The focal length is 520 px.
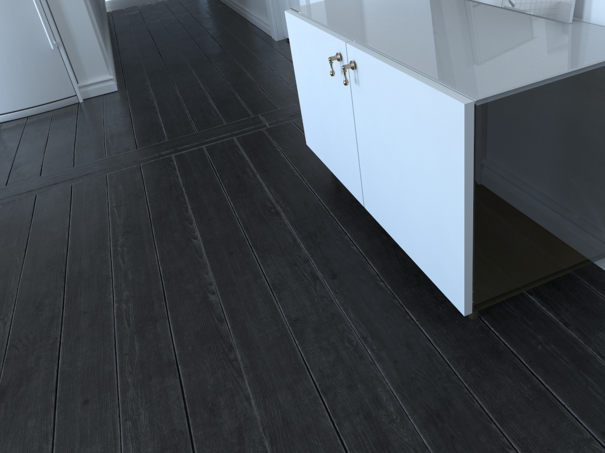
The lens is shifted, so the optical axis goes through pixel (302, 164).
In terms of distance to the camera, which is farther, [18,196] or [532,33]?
[532,33]

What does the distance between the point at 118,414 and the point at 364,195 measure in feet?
3.32

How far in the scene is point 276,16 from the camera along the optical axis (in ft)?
14.3

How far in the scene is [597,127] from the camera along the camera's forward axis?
862 centimetres

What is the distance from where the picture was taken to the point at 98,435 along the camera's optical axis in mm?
1364

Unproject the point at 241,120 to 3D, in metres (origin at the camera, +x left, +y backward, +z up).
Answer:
(0.36, -3.05, 0.26)

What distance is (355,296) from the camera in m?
1.66

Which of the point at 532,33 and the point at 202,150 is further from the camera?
the point at 532,33

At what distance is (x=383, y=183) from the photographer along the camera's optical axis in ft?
5.36

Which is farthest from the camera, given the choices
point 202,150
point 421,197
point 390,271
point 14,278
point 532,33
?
point 532,33

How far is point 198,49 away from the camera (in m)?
4.57

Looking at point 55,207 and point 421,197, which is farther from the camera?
point 55,207

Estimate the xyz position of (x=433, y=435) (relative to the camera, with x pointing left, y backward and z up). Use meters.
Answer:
(-0.31, -1.23, -0.64)

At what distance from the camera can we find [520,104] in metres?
8.81

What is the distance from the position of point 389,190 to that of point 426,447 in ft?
2.31

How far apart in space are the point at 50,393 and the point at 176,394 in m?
0.39

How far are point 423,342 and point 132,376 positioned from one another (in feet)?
2.79

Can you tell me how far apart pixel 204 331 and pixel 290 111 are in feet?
5.44

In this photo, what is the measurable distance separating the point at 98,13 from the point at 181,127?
8.99ft

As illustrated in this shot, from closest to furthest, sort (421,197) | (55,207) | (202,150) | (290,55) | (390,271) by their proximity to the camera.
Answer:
(421,197), (390,271), (55,207), (202,150), (290,55)

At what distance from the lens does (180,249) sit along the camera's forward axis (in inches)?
79.8

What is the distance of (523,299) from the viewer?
5.08 ft

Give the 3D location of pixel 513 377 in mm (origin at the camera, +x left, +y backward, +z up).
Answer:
(-539, -1328, -545)
